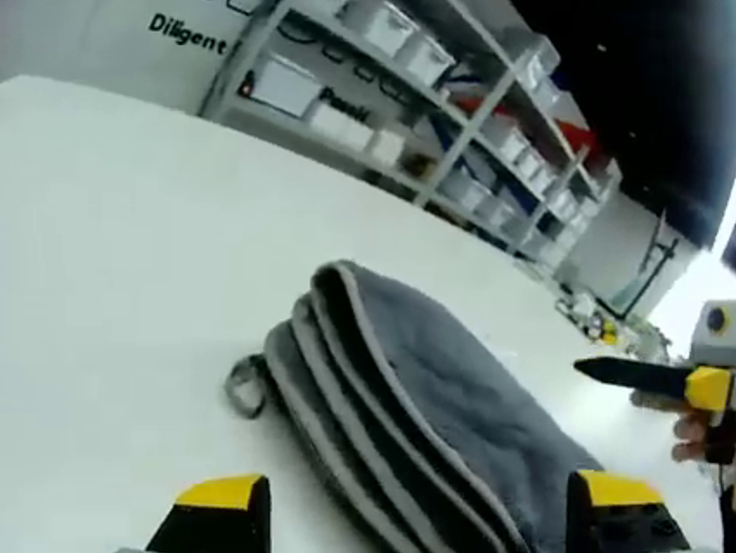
What's the distance to the folded grey towel near (407, 430) from the camera position?
A: 0.13 m
B: 0.22 m
C: 0.08 m
Answer:
A
Quick one: pixel (473, 252) or pixel (364, 89), which is farther out from the camera?
A: pixel (473, 252)
B: pixel (364, 89)
Answer:
B
Estimate the distance between the camera and pixel (600, 170).
A: 4.13 m
B: 2.85 m
Answer:
A
